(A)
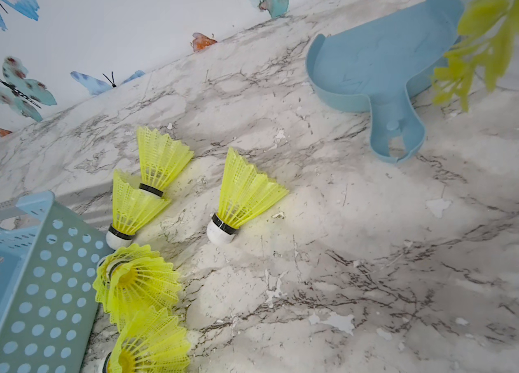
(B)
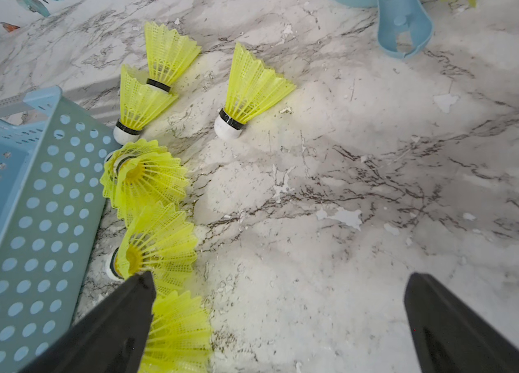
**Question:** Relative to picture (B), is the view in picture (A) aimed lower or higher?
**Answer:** Higher.

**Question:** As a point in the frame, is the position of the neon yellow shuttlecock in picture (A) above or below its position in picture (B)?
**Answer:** Below.

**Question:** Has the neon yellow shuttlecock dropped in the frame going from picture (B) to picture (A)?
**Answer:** Yes.

